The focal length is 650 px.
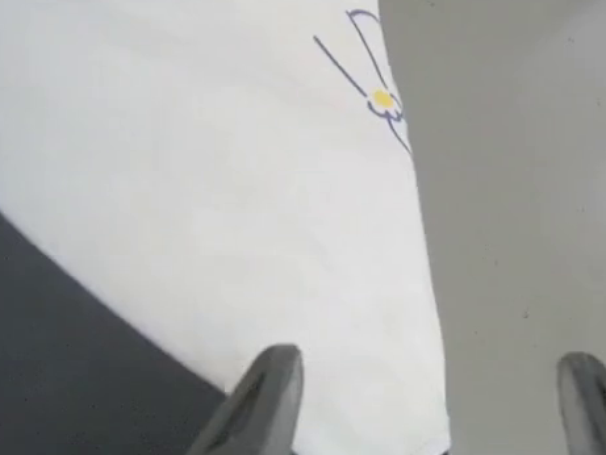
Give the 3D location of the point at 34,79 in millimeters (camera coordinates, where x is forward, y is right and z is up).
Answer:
(160, -59, 32)

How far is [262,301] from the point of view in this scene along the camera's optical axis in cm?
16.8

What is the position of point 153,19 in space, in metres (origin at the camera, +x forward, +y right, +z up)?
(0.186, -0.039, 0.054)

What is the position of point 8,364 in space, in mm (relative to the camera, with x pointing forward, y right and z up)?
(135, -57, -28)

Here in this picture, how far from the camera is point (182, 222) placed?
16.5 cm

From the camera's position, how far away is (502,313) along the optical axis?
693mm

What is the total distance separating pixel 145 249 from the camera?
0.158 metres

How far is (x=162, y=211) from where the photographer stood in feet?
0.538

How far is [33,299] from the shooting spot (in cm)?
14.2

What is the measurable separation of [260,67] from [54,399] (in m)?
0.111

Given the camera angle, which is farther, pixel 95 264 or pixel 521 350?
pixel 521 350

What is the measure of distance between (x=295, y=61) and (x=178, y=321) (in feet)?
0.314

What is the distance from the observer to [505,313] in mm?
695

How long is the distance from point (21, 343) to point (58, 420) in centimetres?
1.7

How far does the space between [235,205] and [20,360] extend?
0.064 m

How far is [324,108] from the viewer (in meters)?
0.208

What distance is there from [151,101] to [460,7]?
2.389 ft

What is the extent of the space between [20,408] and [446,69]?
72.3 cm

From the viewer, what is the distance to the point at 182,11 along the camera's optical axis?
0.194 meters
